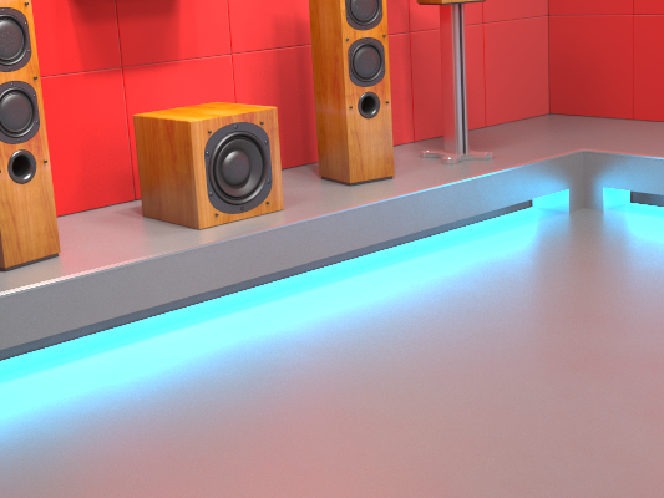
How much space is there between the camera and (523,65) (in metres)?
5.53

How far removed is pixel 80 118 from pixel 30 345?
1.00 m

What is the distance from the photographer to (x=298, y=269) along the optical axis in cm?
395

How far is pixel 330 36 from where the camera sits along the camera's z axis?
4.10m

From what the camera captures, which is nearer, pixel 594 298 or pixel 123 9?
pixel 594 298

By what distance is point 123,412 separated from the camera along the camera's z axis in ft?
9.16

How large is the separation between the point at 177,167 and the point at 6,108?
2.14ft

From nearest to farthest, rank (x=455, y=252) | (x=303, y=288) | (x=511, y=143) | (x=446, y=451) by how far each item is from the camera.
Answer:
(x=446, y=451)
(x=303, y=288)
(x=455, y=252)
(x=511, y=143)

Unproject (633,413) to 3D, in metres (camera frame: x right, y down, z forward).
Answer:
(0.71, 0.39, 2.61)

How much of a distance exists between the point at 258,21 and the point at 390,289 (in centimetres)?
135

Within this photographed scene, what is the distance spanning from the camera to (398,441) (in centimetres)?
254

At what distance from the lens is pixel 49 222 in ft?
10.9

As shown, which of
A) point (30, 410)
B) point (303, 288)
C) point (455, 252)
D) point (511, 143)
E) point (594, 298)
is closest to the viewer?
point (30, 410)

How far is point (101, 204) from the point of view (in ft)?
13.3

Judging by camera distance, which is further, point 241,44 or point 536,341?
point 241,44

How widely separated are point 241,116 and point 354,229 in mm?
561

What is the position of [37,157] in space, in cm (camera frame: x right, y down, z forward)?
(-88, -27, 327)

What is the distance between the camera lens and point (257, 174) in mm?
3739

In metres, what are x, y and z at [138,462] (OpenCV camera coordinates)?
(-0.44, 0.48, 2.50)

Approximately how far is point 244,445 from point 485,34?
10.7 feet

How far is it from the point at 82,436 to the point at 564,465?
1135 millimetres

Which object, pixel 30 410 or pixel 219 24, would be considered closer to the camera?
pixel 30 410

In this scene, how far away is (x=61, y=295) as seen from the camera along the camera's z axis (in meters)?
3.11
